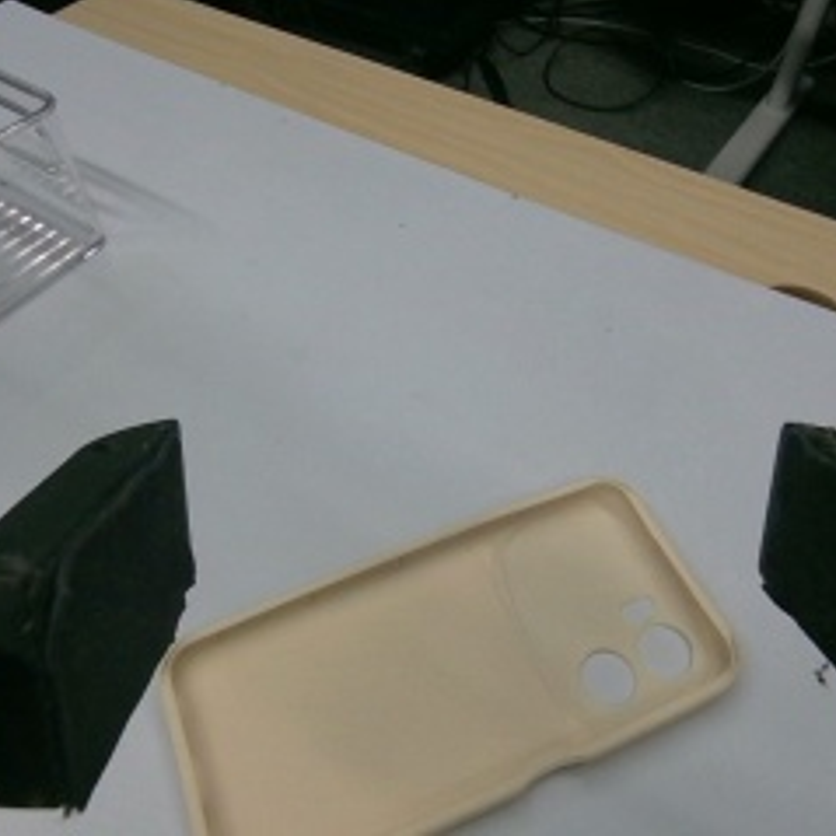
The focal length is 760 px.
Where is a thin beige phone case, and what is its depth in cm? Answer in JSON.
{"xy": [459, 669], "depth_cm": 23.9}
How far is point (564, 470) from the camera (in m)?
0.28
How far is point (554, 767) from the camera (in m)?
0.22
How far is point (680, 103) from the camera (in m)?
1.55
